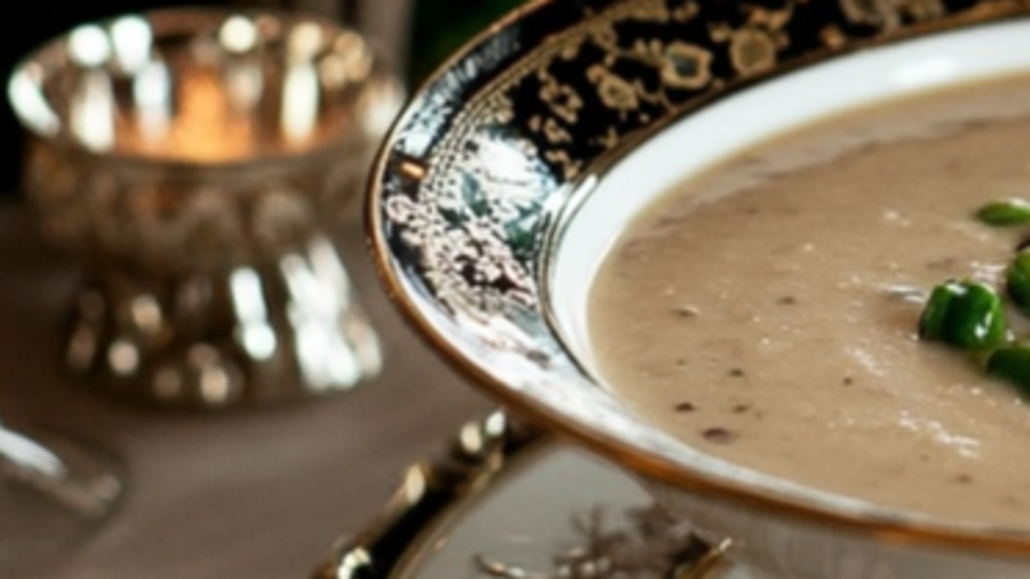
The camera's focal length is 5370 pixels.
**Question:** What is the true 3D distance from the silver votive holder located at 206,198 to the surface at 488,472, in m?
**Answer:** 0.087 m

**Question:** What is the distance between the surface at 995,200 and the surface at 751,112, measured point to point, in m?
**Answer:** 0.041 m

**Question:** What's the z-distance of the surface at 751,112 from the camera, in m?
**Answer:** 0.794 m

**Question:** What depth does the camera see the surface at 131,547 at, in m?
**Answer:** 0.816 m

**Question:** Range to the silver votive holder located at 206,198, in m?
**Answer:** 0.848 m

**Question:** Does the surface at 995,200 lie beyond 0.5 m of the camera? Reply YES or NO.
**Answer:** YES

**Question:** What's the camera's distance to the surface at 488,472, in m?
**Answer:** 0.789 m

